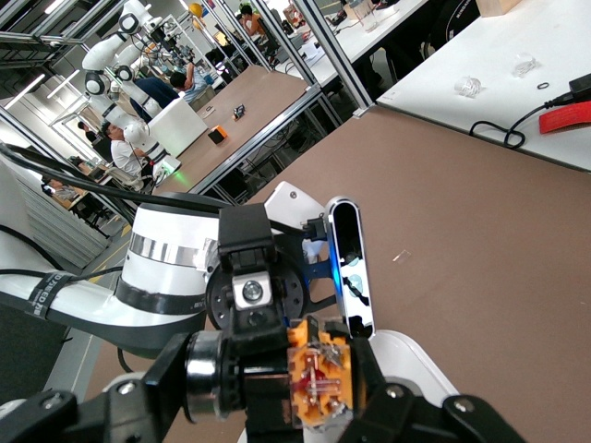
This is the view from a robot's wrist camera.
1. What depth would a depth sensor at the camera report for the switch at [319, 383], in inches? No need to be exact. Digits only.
5
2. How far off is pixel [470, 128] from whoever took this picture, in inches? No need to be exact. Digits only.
30
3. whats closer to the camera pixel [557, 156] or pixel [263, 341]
pixel [263, 341]
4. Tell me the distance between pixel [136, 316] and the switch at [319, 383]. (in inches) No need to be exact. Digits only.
10
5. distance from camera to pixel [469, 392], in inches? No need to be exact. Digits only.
17
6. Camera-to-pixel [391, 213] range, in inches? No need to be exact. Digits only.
29
